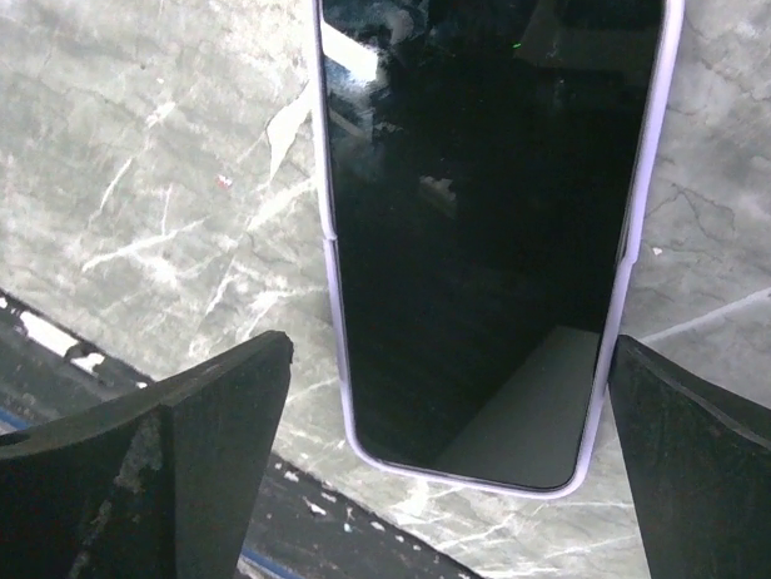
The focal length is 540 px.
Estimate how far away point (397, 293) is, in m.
0.149
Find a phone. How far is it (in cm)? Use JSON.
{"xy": [493, 79], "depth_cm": 11.9}
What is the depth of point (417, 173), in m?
0.132
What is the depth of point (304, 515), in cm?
21.6
